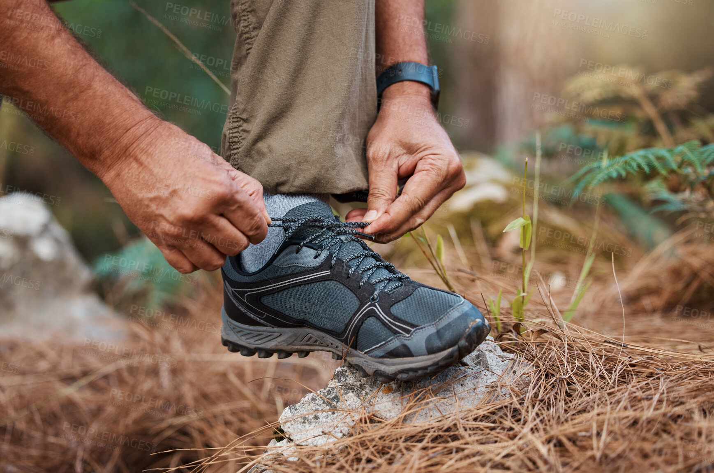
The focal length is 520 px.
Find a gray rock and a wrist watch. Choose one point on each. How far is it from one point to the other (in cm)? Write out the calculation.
Gray rock: at (396, 395), depth ≈ 50.7 cm
Wrist watch: at (410, 76), depth ≈ 63.1 cm
Gap across the image ≈ 35.0 cm
Depth gap = 63.1 − 50.7 = 12.4 cm
Total distance = √(gap across the image² + depth gap²) = √(35.0² + 12.4²) = 37.1 cm
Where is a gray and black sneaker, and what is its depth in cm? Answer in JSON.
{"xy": [343, 305], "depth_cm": 51.4}
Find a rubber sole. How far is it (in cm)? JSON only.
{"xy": [340, 351], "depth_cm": 53.0}
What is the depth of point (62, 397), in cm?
85.9
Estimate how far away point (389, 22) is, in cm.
64.7
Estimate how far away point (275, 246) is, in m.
0.572
